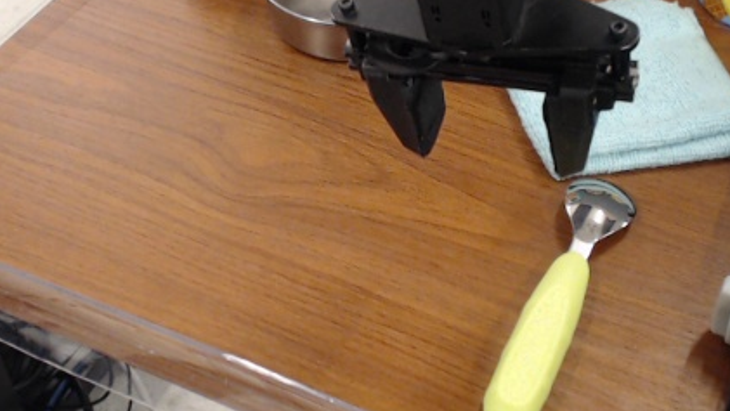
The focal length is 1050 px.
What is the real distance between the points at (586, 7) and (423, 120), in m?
0.08
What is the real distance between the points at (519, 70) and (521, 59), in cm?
0.4
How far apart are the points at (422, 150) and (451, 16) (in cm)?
7.8
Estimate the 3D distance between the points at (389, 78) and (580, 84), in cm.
6.4
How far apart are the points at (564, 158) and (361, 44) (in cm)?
8.1
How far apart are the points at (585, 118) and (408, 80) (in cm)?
6.1
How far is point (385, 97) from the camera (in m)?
0.37
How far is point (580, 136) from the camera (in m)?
0.35
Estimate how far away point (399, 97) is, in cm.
36.4
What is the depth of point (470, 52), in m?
0.33
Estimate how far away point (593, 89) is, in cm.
33.4
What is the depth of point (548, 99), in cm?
33.8
